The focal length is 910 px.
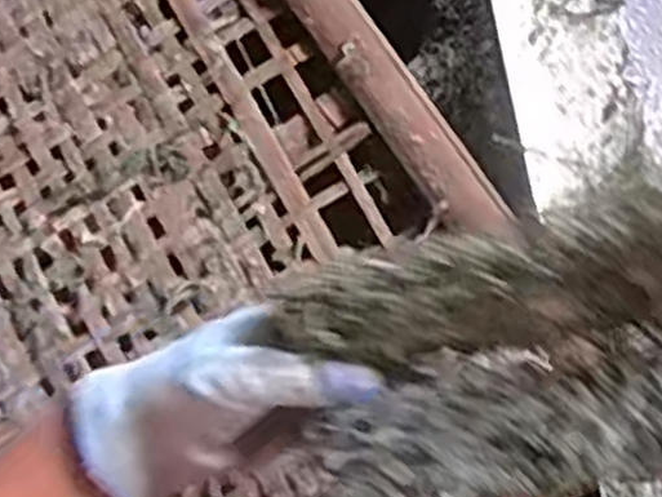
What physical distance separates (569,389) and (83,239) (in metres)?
0.323

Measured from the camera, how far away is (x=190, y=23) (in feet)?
2.026

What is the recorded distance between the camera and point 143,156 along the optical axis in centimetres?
59.3

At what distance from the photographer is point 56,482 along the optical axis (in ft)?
1.382

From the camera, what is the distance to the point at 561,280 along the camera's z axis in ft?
1.262

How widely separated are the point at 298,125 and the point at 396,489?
26.5 centimetres

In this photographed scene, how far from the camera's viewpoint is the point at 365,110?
0.557m

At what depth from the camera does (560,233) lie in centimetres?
38.2

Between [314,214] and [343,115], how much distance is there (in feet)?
0.214

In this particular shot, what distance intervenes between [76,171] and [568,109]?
302mm

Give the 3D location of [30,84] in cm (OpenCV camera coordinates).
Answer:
(-17.7, -9.8, 63.9)

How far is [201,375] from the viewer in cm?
41.3

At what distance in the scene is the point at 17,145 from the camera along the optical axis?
2.057 ft

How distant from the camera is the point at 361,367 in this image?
1.345 feet

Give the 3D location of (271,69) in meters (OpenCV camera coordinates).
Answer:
(-0.030, -0.107, 0.592)

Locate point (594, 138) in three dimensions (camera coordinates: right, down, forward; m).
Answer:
(0.167, -0.070, 0.562)

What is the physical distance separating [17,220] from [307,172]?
0.179 meters
